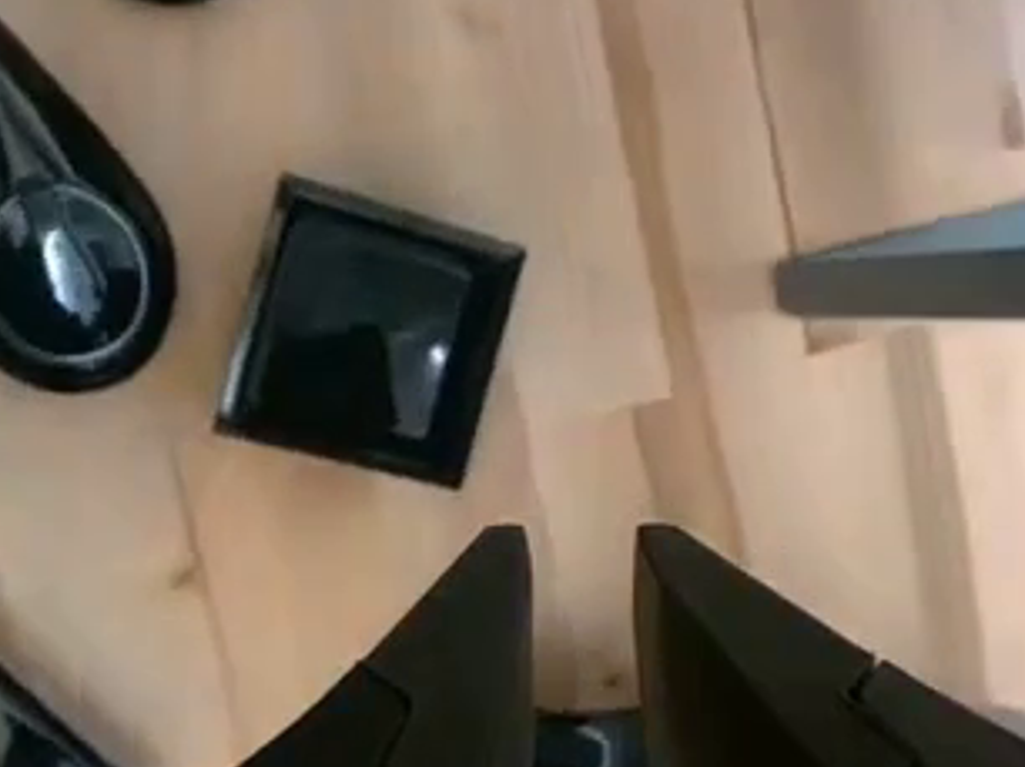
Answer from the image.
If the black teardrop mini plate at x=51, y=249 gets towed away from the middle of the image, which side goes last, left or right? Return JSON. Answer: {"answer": "right"}
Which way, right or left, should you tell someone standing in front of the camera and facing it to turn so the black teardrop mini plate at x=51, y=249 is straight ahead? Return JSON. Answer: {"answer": "right"}
